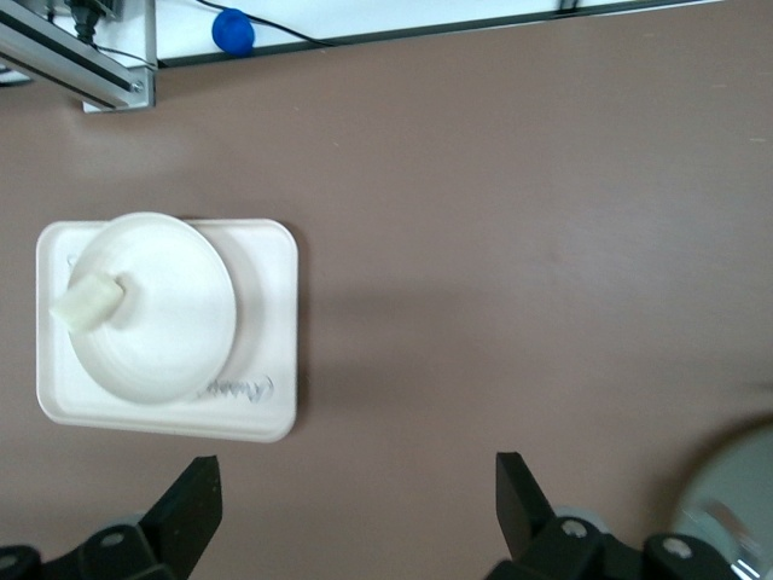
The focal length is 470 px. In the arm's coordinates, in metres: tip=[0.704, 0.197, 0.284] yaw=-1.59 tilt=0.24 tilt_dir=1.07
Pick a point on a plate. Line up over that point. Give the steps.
Plate: pixel (164, 343)
Going straight down, the gripper lands at: (439, 352)
Gap right in the image ≈ -0.291 m
Gap up in the image ≈ 0.005 m
Image right, in the arm's axes = (cos(yaw), sin(yaw)) = (cos(-1.59), sin(-1.59)) = (-0.019, -1.000)
Image up, in the arm's axes = (-sin(yaw), cos(yaw)) = (1.000, -0.019)
Move = gap right · image right + gap up · image up = -0.291 · (-0.019, -1.000) + 0.005 · (1.000, -0.019) = (0.011, 0.291) m
New position = tip + move = (0.704, 0.197) + (0.011, 0.291) = (0.715, 0.488) m
Length of the move = √(0.011² + 0.291²) = 0.291 m
Lined up before moving (within 0.02 m)? 0.291 ≥ 0.02, so no
